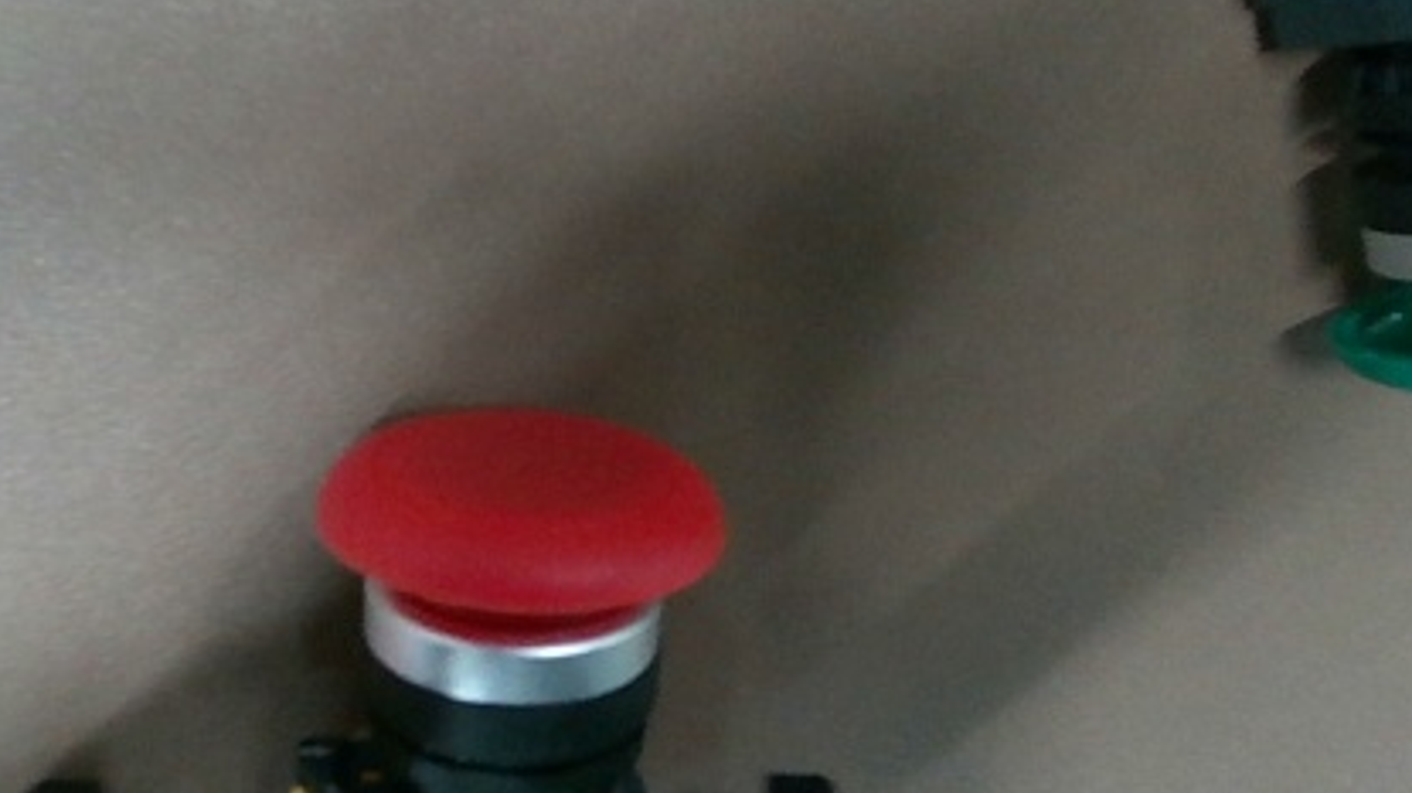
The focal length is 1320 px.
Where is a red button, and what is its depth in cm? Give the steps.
Pixel: (512, 525)
Edges: (321, 525), (723, 525)
Span in pixels = 723 - 321 = 402 px
Real span ≈ 3.9 cm
Depth = focal length × real span / span in pixels = 1320 × 3.9 / 402 = 12.8 cm
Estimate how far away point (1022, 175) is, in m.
0.15
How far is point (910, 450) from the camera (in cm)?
15.9
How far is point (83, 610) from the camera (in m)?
0.15
